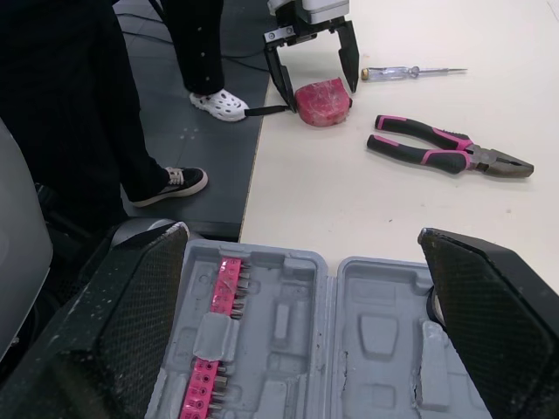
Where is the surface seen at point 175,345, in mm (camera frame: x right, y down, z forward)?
(-73, 97, 246)

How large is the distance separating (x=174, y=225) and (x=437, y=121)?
14.15 inches

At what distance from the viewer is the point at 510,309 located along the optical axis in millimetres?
63

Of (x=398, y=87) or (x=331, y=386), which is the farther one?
(x=398, y=87)

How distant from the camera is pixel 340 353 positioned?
0.236m

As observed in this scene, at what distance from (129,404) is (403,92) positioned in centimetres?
42.0

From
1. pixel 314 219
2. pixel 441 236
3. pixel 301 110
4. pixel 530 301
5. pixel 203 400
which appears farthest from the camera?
pixel 301 110

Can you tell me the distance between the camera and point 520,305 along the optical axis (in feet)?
0.200

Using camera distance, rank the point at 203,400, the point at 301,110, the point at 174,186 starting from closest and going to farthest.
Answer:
the point at 203,400 → the point at 301,110 → the point at 174,186

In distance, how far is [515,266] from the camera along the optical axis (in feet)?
0.224

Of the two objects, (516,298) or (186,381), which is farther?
(186,381)

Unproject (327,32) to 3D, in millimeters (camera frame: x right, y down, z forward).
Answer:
(68, -247, 477)

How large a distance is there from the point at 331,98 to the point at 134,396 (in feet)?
1.202

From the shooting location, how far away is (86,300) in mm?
60

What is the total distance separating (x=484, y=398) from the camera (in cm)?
7.1

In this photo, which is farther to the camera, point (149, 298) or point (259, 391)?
point (259, 391)

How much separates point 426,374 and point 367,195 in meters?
0.158

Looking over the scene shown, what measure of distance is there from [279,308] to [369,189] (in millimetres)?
145

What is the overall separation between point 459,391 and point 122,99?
804mm

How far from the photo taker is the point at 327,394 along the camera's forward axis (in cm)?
21.9

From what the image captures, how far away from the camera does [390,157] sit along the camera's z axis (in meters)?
0.350

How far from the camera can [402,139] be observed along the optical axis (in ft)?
1.183

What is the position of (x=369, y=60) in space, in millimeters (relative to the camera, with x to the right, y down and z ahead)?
(117, -191, 438)
